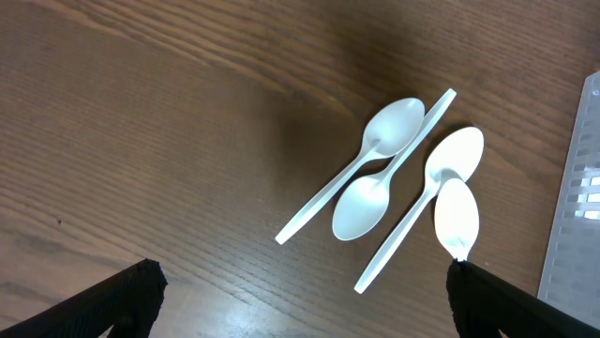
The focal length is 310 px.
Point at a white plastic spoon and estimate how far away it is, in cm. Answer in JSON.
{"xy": [457, 214], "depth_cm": 25.1}
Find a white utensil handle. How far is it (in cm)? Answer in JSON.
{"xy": [392, 242], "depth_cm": 25.6}
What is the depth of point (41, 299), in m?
0.250
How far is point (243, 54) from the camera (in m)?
0.276
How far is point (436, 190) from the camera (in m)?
0.257
